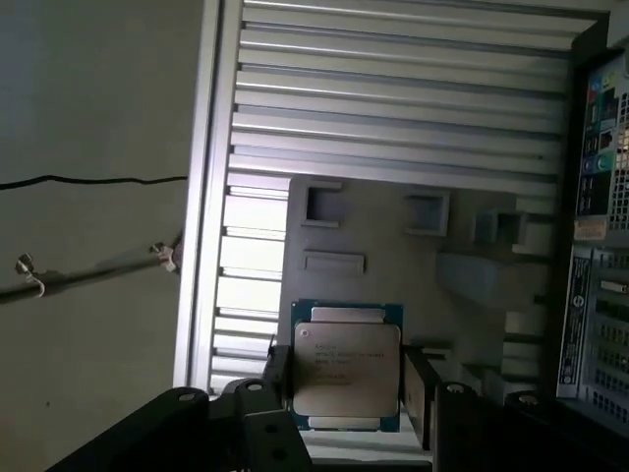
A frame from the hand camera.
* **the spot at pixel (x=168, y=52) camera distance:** 1.21 m
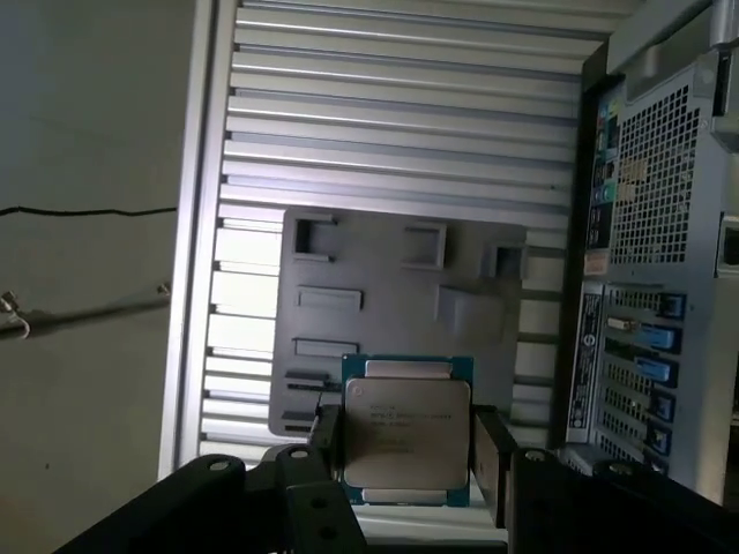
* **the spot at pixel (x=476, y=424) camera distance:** 0.15 m
